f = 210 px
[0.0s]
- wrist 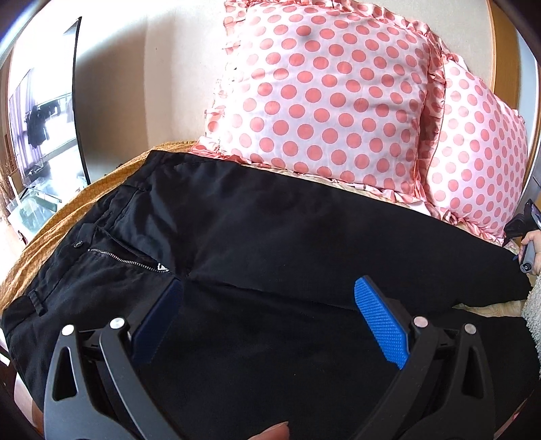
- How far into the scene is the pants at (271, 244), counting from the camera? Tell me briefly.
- Its depth is about 20.6 centimeters.
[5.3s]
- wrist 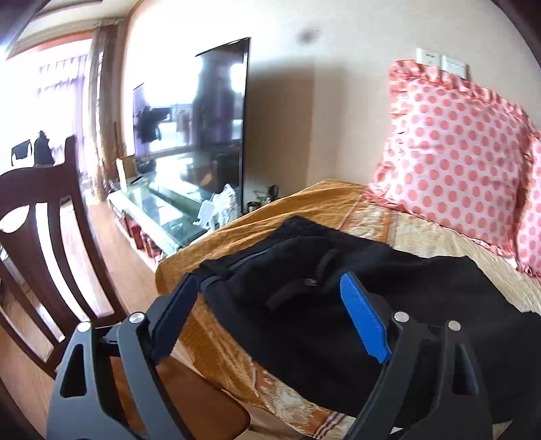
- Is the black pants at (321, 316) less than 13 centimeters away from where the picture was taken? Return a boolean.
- false
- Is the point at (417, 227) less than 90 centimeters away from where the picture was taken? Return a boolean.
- true
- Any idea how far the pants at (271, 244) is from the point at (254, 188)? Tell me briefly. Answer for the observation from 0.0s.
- That's roughly 12.2 centimeters.
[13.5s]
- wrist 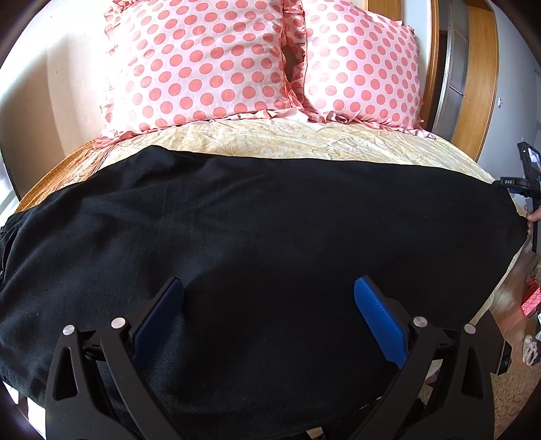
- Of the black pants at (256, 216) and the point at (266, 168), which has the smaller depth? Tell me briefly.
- The black pants at (256, 216) are the nearer one.
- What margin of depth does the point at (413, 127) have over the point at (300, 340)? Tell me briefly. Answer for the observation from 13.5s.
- Close to 38.1 centimeters.
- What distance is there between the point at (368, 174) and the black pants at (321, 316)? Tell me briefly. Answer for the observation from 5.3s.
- My estimate is 58.2 centimeters.
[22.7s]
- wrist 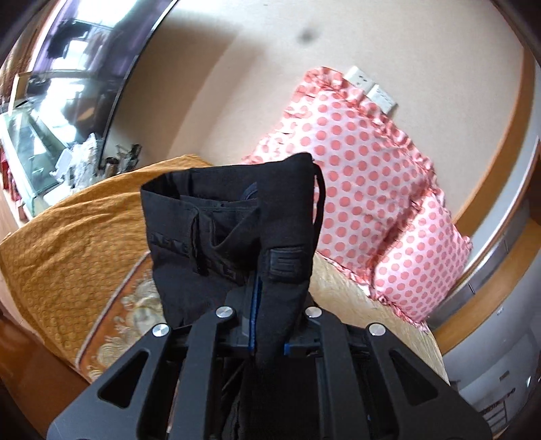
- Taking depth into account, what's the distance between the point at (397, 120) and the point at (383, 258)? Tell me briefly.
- Estimated: 45.5 centimeters.
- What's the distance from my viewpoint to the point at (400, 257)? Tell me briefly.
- I'd say 57.3 centimeters.
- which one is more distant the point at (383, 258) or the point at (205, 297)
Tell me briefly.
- The point at (383, 258) is farther.
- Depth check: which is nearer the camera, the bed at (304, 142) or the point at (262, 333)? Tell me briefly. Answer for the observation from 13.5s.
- The closer one is the point at (262, 333).
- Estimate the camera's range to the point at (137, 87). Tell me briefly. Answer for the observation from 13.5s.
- 31.3 centimeters or so.
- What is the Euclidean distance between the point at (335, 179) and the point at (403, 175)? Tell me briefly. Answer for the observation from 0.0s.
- Just about 14.7 centimeters.
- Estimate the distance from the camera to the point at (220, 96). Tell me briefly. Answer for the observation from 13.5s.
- 37.0 centimeters, roughly.
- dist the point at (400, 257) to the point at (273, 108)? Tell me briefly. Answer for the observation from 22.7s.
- My estimate is 61.3 centimeters.
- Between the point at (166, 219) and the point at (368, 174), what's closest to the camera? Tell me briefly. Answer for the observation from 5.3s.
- The point at (368, 174) is closer to the camera.
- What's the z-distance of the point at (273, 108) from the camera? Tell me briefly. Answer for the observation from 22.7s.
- Roughly 55.3 centimeters from the viewpoint.
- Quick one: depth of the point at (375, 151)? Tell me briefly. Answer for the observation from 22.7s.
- About 48.9 centimeters.
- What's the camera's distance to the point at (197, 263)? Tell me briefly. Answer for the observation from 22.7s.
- The depth is 13.6 centimeters.
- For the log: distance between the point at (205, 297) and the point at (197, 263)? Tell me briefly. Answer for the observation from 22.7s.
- Approximately 2.5 centimeters.
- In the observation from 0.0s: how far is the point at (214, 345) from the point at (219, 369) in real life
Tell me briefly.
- ~1.9 centimeters
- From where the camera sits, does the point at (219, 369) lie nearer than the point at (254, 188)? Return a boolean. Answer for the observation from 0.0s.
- true
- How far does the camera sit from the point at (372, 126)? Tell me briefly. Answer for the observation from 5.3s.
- It's about 55.8 centimeters away.
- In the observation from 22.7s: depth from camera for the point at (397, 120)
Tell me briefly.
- 50.7 centimeters, roughly.
